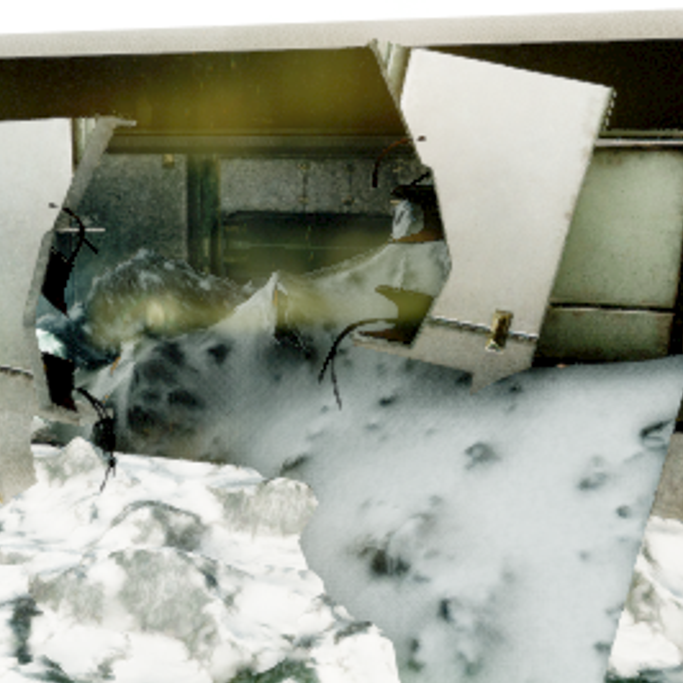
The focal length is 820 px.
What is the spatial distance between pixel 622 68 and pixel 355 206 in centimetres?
403

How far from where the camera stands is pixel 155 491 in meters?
5.71

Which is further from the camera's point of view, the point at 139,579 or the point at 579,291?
the point at 579,291

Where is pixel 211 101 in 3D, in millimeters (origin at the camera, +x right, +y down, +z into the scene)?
(-1005, -1792, 6287)

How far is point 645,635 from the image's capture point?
4.52 m

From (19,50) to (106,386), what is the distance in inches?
123

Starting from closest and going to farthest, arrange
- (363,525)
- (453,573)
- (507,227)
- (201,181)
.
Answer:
(453,573), (363,525), (507,227), (201,181)

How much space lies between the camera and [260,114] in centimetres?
609

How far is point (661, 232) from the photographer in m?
5.37

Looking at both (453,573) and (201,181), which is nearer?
(453,573)

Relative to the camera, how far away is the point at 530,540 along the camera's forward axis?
447cm

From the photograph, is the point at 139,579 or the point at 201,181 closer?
the point at 139,579

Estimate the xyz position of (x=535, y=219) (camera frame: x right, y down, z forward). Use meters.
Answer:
(1.21, -0.76, 5.44)

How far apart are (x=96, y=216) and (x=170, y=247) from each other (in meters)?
1.06

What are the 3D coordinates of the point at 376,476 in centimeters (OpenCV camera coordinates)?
(21, 91, 548)

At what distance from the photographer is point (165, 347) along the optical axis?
743 cm

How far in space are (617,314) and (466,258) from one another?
1.04 meters

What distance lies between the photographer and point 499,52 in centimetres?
632

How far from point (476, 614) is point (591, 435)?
1.48m

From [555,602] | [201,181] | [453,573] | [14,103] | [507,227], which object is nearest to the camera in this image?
[555,602]

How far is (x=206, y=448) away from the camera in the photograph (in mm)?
6592

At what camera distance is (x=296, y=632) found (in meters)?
4.42

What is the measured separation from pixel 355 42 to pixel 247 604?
178 inches
